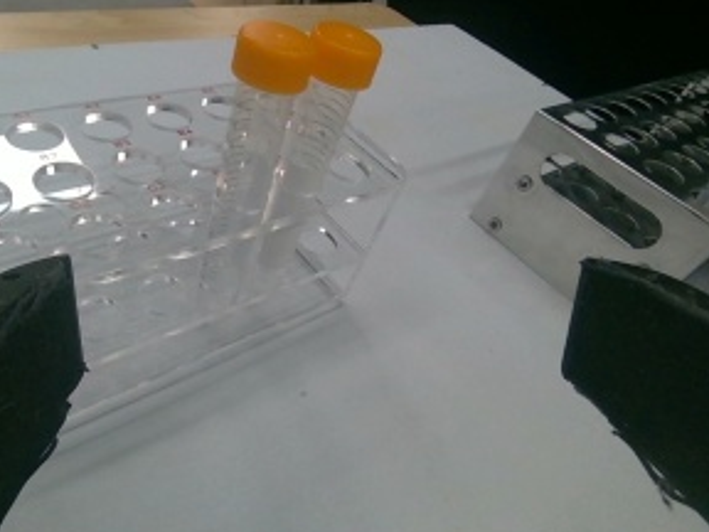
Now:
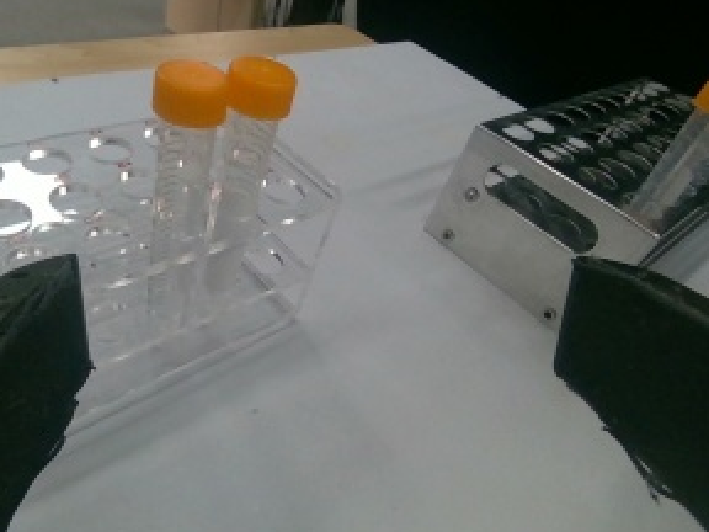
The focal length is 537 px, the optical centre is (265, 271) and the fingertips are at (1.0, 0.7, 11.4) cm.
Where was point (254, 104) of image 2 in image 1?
[337, 72]
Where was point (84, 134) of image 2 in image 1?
[142, 99]
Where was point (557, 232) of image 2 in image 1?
[614, 226]
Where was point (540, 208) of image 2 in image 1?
[596, 200]
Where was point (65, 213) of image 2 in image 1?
[126, 179]
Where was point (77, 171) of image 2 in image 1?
[136, 136]
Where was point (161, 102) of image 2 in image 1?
[243, 65]
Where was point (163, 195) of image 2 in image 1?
[228, 166]
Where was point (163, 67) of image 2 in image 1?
[246, 28]
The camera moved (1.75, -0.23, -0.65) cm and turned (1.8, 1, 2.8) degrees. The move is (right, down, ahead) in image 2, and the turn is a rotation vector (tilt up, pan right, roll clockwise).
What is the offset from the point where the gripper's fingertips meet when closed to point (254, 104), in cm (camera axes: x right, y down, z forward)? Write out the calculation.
In image 1: (337, 72)
Lens distortion: small
Corrected for the turn = (337, 72) rotated by (-1.8, -1, -2.8) degrees = (317, 88)
Parallax in x = 317 - 254 = 63 px
Pixels from centre = 317 - 265 = 52 px
Depth = (focal length × move right - pixels from centre × move ahead) / parallax = (537 × 1.75 - 52 × (-0.65)) / 63 = (939.75 - (-33.8)) / 63 = 973.55 / 63 = 15.5 cm
Right of the camera = (x - centre x) × depth / focal length = (254 - 265) × 15.5 / 537 = -0.3 cm
Down from the camera = (y - centre y) × depth / focal length = (104 - 271) × 15.5 / 537 = -4.8 cm
From the fingertips = (right, down, depth) - fingertips = (-0.3, -4.8, 15.5) - (1.0, 0.7, 11.4) = (-1.3, -5.5, 4.1) cm
Between the fingers? no
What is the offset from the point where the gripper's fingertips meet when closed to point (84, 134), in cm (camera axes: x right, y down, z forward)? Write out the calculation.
In image 1: (142, 99)
Lens distortion: small
Corrected for the turn = (142, 99) rotated by (-1.8, -1, -2.8) degrees = (125, 123)
Parallax in x = 125 - 84 = 41 px
Pixels from centre = 125 - 265 = -140 px
Depth = (focal length × move right - pixels from centre × move ahead) / parallax = (537 × 1.75 - (-140) × (-0.65)) / 41 = (939.75 - 91) / 41 = 848.75 / 41 = 20.7 cm
Right of the camera = (x - centre x) × depth / focal length = (84 - 265) × 20.7 / 537 = -7.0 cm
Down from the camera = (y - centre y) × depth / focal length = (134 - 271) × 20.7 / 537 = -5.3 cm
From the fingertips = (right, down, depth) - fingertips = (-7.0, -5.3, 20.7) - (1.0, 0.7, 11.4) = (-8.0, -6.0, 9.3) cm
Between the fingers? no
